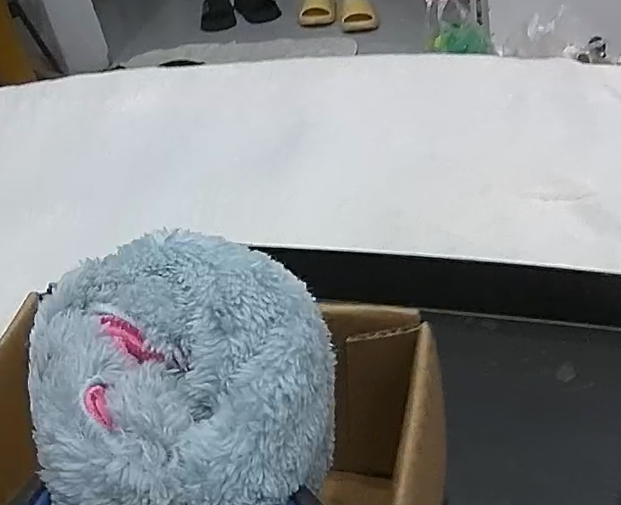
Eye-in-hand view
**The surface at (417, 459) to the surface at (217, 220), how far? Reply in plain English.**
About 29.8 cm, straight-line.

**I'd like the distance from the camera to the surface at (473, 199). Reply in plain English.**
It's roughly 42.8 cm from the lens.

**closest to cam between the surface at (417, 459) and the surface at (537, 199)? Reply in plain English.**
I'd say the surface at (417, 459).

